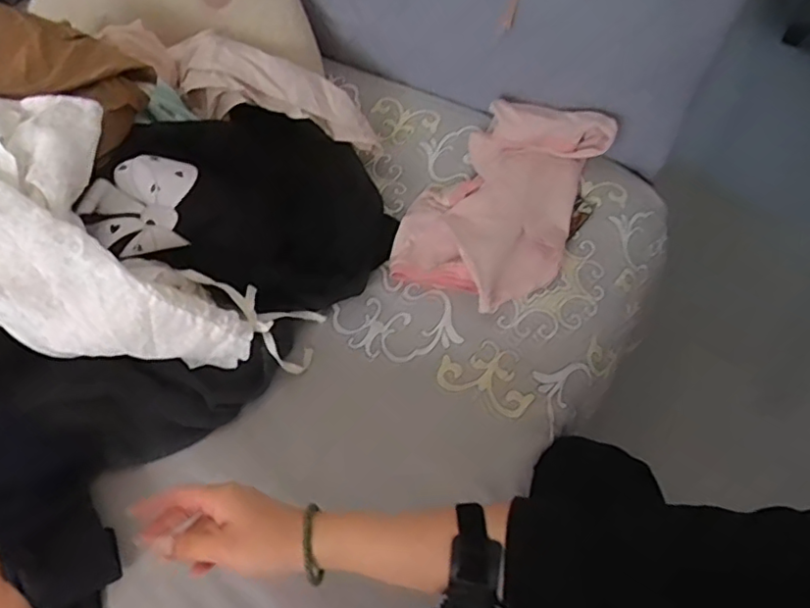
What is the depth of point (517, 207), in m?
0.666
